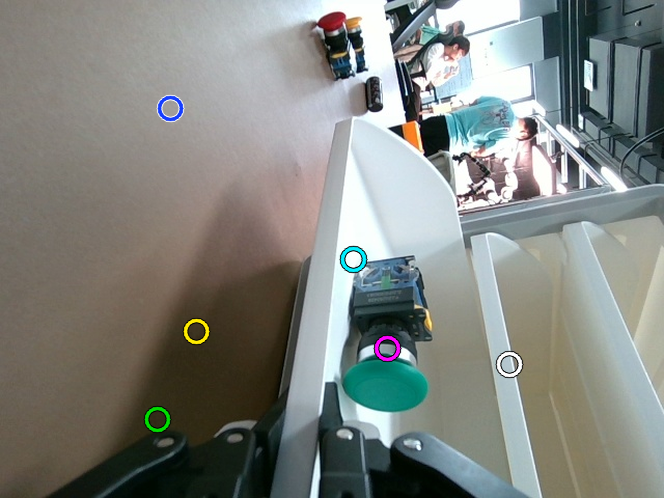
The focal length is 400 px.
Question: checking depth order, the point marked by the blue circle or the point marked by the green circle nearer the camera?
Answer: the point marked by the green circle

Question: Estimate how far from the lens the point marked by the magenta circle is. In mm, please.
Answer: about 192 mm

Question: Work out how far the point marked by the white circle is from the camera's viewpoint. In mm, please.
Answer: about 237 mm

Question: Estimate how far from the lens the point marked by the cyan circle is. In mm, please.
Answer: about 251 mm

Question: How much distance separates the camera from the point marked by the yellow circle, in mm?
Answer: about 215 mm

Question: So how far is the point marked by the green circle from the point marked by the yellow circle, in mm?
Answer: about 48 mm

